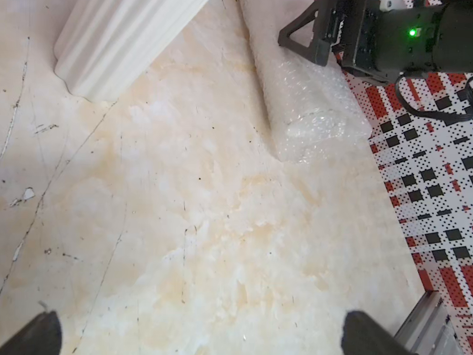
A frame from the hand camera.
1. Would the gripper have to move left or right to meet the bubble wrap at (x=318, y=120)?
right
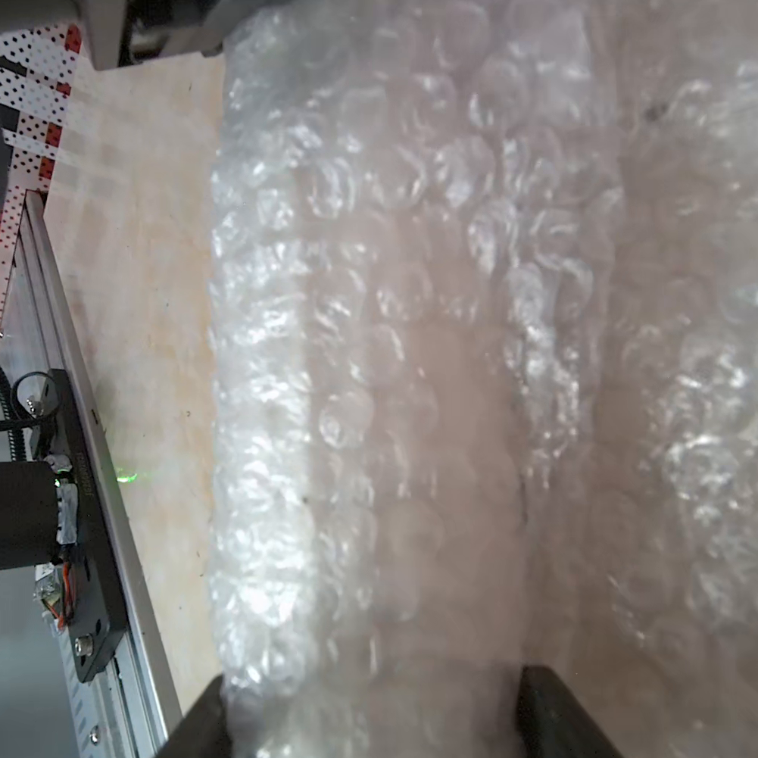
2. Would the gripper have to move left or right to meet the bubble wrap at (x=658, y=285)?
right
